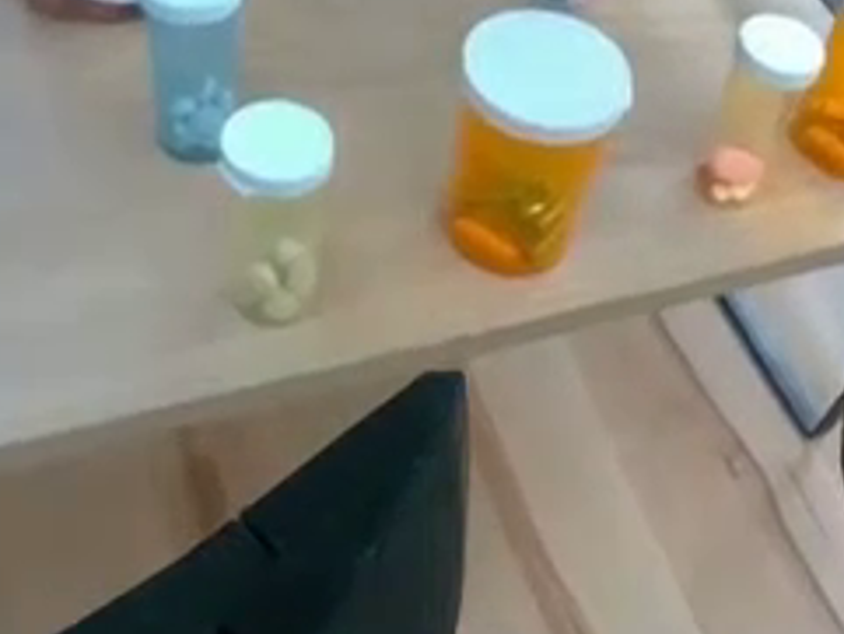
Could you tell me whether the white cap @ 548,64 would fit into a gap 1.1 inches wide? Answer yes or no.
no
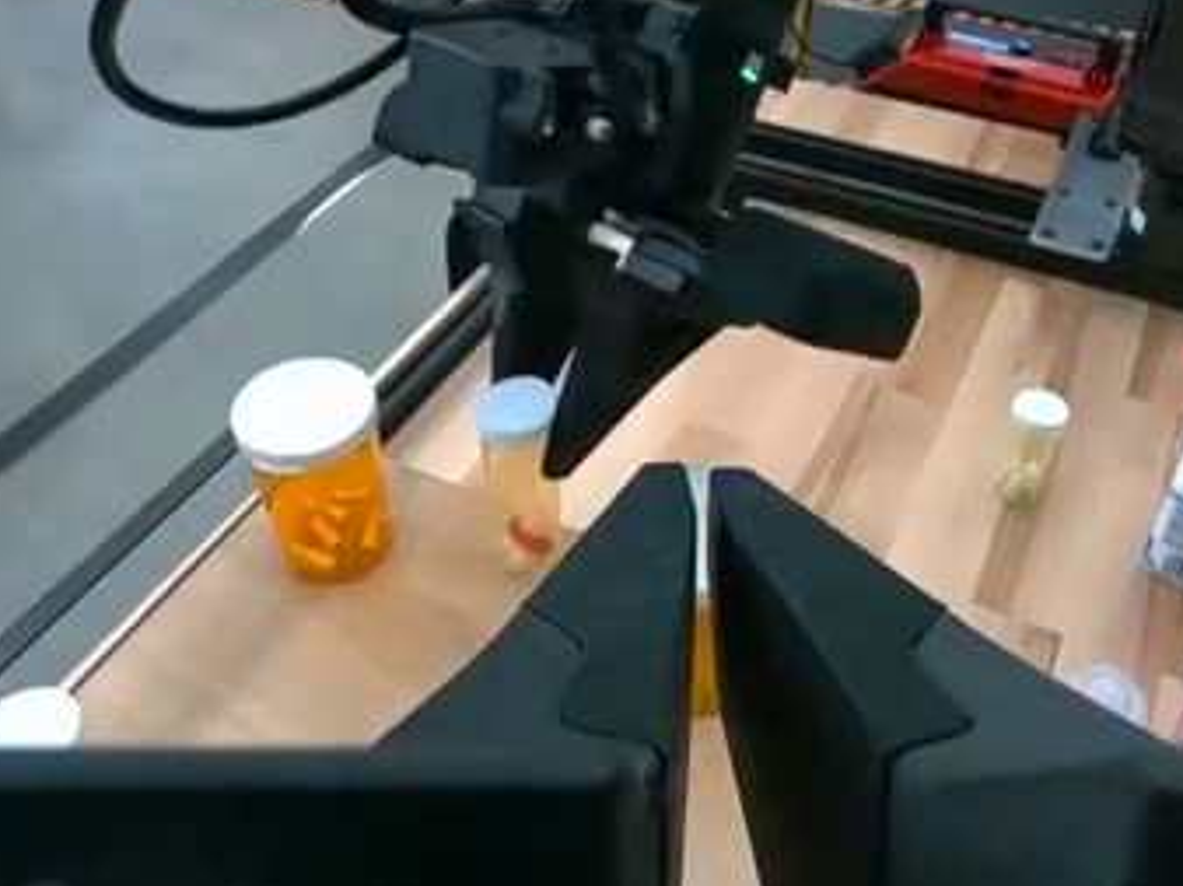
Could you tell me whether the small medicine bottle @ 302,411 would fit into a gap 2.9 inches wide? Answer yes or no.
yes
